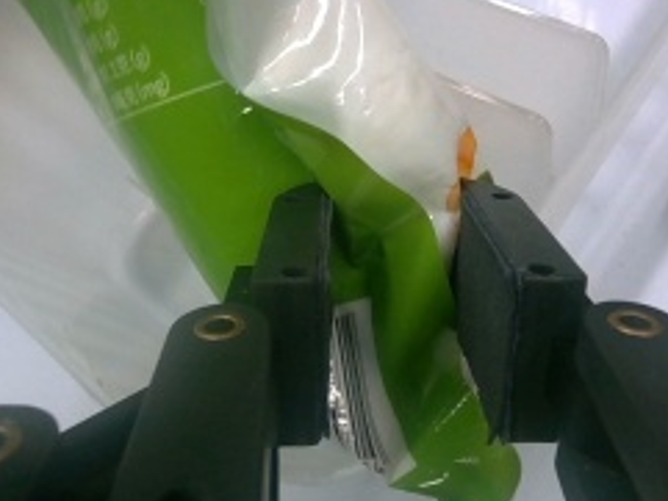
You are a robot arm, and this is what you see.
how far is it the spot at pixel (76, 159) to the spot at pixel (586, 231)
I need it in cm. Digits only.
16
How far is the spot at pixel (76, 159) from me, looking through this camera? I need it in cm. Digits only.
18
Please report the distance between the lens and the spot at pixel (18, 303). I need it in cm. Digits only.
22
Could you estimate how far the spot at pixel (533, 37) is from the camera? I need it in cm. Digits only.
21
